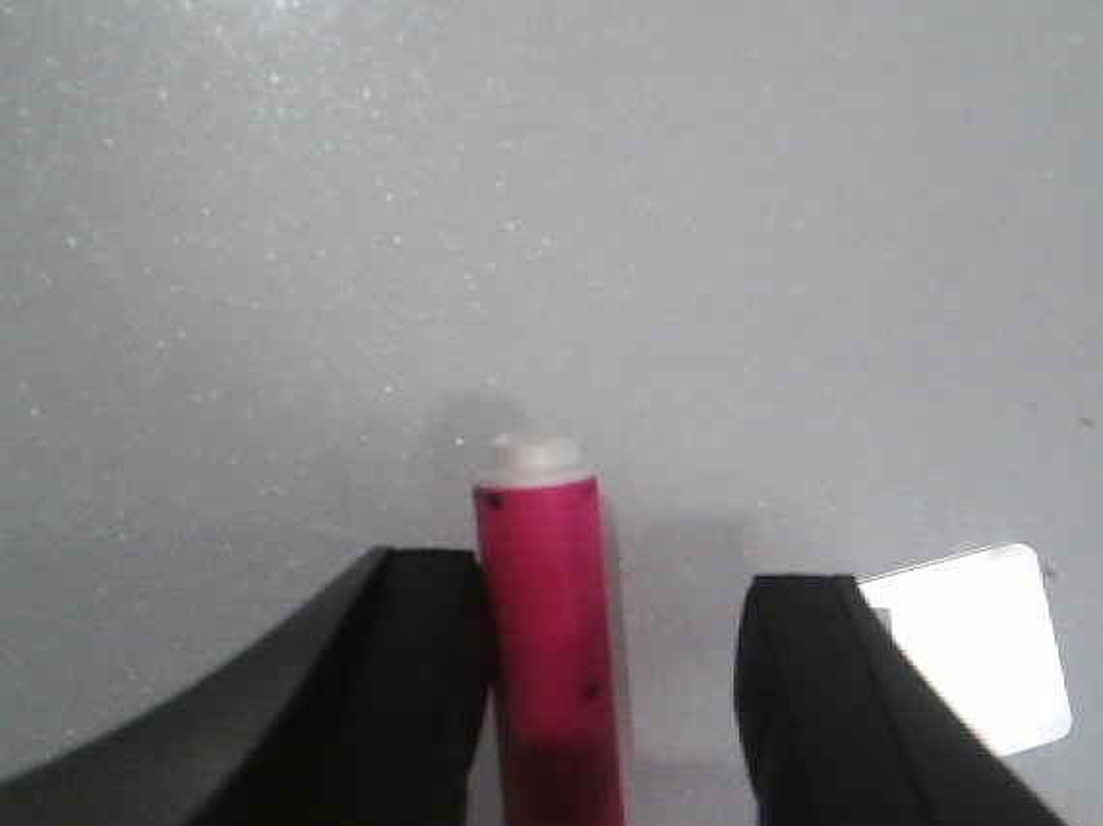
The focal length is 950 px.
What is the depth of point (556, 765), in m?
0.117
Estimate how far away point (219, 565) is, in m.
0.136
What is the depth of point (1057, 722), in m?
0.151
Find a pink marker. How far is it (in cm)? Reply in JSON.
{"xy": [552, 639], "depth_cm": 11.5}
